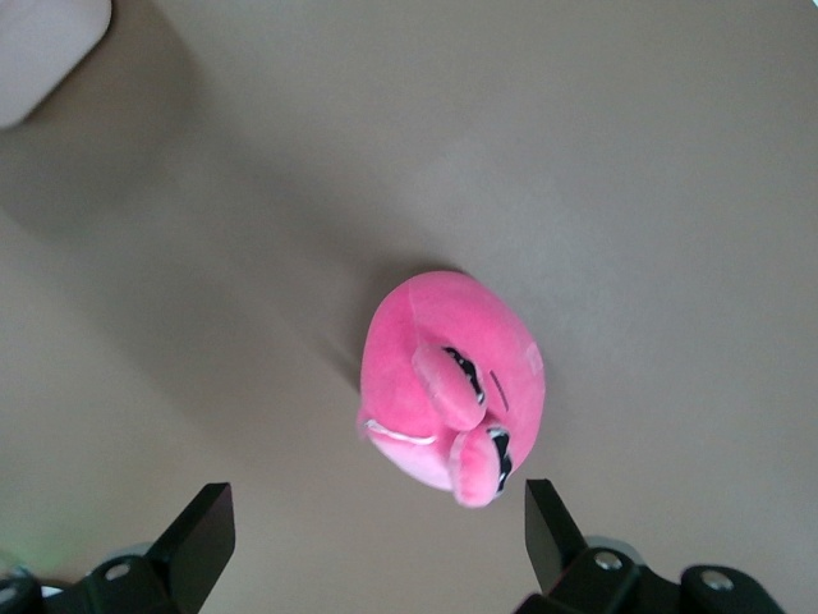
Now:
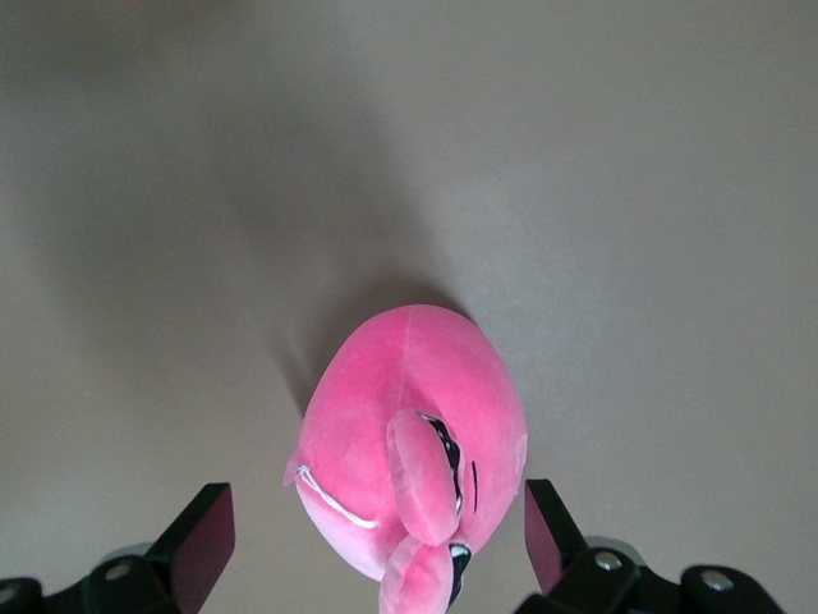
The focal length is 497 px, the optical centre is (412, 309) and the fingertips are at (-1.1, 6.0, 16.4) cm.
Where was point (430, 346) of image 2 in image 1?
[430, 299]
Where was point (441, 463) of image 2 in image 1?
[454, 370]
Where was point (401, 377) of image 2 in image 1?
[416, 329]
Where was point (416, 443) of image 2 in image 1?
[431, 361]
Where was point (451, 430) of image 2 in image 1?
[464, 352]
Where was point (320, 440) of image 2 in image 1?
[374, 397]
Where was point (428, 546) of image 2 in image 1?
[469, 433]
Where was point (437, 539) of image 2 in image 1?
[470, 423]
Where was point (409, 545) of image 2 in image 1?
[458, 439]
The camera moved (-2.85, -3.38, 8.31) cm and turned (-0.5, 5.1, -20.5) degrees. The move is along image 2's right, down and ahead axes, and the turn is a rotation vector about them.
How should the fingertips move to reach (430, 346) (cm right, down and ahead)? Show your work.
Match in image 1: (430, 299)
Lens distortion: small
Corrected for the turn = (430, 299) rotated by (0.5, -5.1, 20.5) degrees = (390, 294)
Shift in y = 294 - 346 = -52 px
Pixels from centre = 294 - 309 = -15 px
Depth = (focal length * move down - pixels from centre * move ahead) / shift = (497 * (-3.38) - (-15) * 8.31) / (-52) = (-1679.86 - (-124.65)) / (-52) = -1555.21 / (-52) = 29.9 cm
Right of the camera = (x - centre x) * depth / focal length = (430 - 412) * 29.9 / 497 = 1.1 cm
Down from the camera = (y - centre y) * depth / focal length = (346 - 309) * 29.9 / 497 = 2.2 cm
Offset = (right, down, depth) - fingertips = (1.1, 2.2, 29.9) - (-1.1, 6.0, 16.4) = (2.2, -3.8, 13.5) cm
Between the fingers? no
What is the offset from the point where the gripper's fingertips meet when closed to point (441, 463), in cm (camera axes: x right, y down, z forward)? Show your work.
Match in image 1: (454, 370)
Lens distortion: small
Corrected for the turn = (454, 370) rotated by (0.5, -5.1, 20.5) degrees = (387, 369)
Shift in y = 369 - 463 = -94 px
Pixels from centre = 369 - 309 = 60 px
Depth = (focal length * move down - pixels from centre * move ahead) / shift = (497 * (-3.38) - 60 * 8.31) / (-94) = (-1679.86 - 498.6) / (-94) = -2178.46 / (-94) = 23.2 cm
Right of the camera = (x - centre x) * depth / focal length = (441 - 412) * 23.2 / 497 = 1.4 cm
Down from the camera = (y - centre y) * depth / focal length = (463 - 309) * 23.2 / 497 = 7.2 cm
Offset = (right, down, depth) - fingertips = (1.4, 7.2, 23.2) - (-1.1, 6.0, 16.4) = (2.5, 1.2, 6.8) cm
Between the fingers? no
